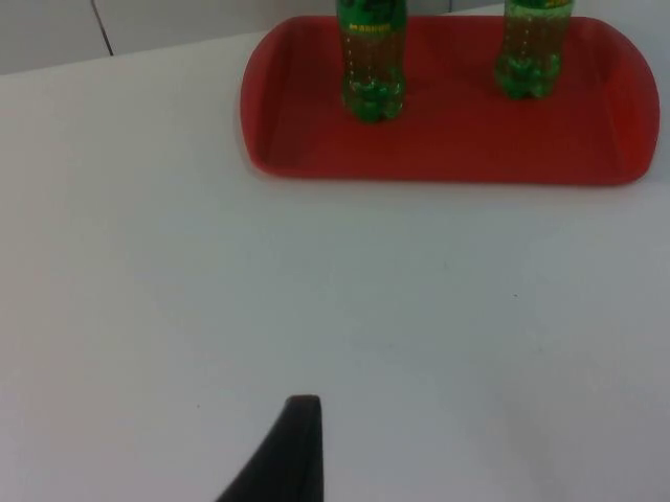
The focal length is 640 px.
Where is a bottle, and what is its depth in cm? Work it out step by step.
Position in the image: (373, 25)
Opposite edges: (344, 61), (402, 61)
Size in pixels = 402 − 344 = 58 px
True size ≈ 5.2 cm
Depth = focal length × true size / size in pixels = 640 × 5.2 / 58 = 57.4 cm
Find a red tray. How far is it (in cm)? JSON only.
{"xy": [589, 135], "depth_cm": 59.5}
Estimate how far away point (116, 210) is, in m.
0.562
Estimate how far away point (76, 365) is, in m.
0.465
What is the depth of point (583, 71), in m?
0.656
